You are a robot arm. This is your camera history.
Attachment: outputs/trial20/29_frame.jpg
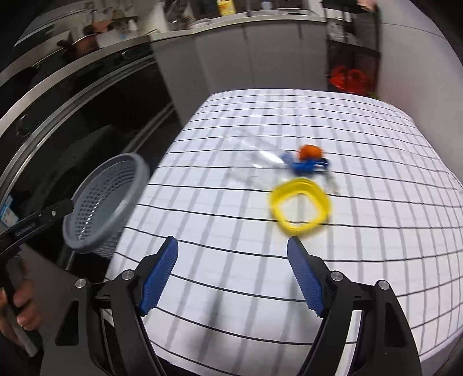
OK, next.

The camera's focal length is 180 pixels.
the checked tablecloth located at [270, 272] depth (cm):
17.9
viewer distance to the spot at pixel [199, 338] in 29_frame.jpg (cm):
14.4
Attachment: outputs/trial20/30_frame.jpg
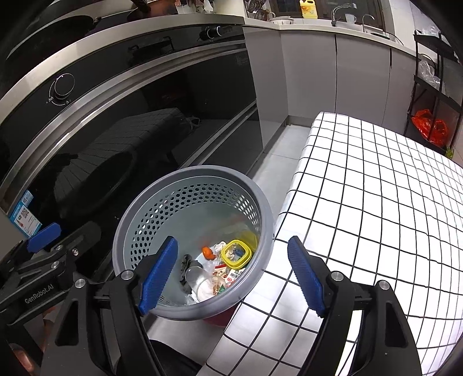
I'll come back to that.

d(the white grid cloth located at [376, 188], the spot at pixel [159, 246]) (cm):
45.3
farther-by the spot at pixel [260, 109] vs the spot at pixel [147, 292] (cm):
72.7
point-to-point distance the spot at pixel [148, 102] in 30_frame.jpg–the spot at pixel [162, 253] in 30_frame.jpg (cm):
36.7
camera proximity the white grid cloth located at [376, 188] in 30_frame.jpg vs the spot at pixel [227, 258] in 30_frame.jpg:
white grid cloth located at [376, 188] in 30_frame.jpg
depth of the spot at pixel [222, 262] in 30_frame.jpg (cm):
43.5
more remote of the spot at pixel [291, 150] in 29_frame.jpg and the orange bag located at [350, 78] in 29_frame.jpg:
orange bag located at [350, 78] in 29_frame.jpg
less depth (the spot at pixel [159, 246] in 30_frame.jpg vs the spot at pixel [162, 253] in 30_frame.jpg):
spot at pixel [162, 253] in 30_frame.jpg
